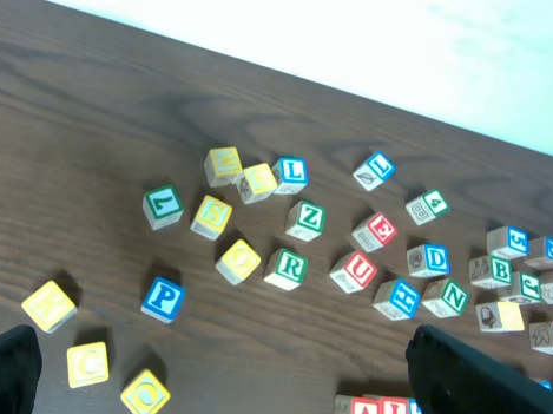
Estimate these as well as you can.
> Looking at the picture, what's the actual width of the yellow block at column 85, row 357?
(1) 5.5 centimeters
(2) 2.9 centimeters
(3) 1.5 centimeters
(2)
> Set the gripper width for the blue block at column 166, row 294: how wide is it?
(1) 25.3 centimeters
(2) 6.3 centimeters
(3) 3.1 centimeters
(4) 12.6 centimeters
(3)
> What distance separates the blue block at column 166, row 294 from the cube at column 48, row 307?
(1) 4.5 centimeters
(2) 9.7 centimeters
(2)
